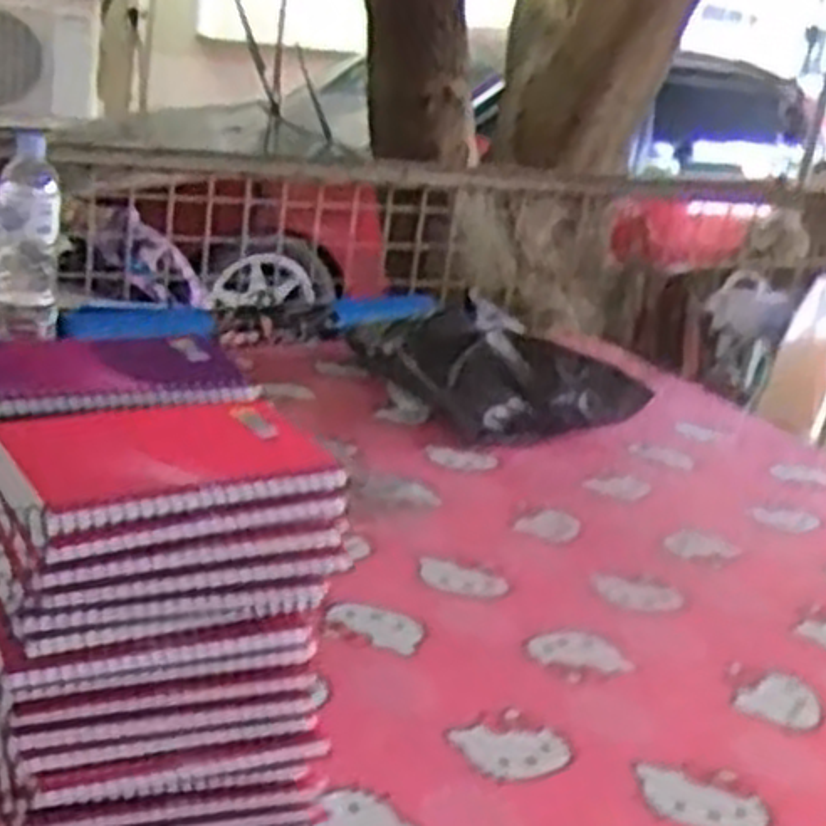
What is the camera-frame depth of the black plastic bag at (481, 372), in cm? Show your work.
Opposite edges: (345, 337), (653, 395)
Real span across the view ≈ 39.2 cm
Span in pixels = √((653 - 345)² + (395 - 337)²) = 313 px
Focal length ≈ 1270 px
Distance from the camera = focal length · real span / span in pixels = 1270 · 39.2 / 313 = 159.1 cm
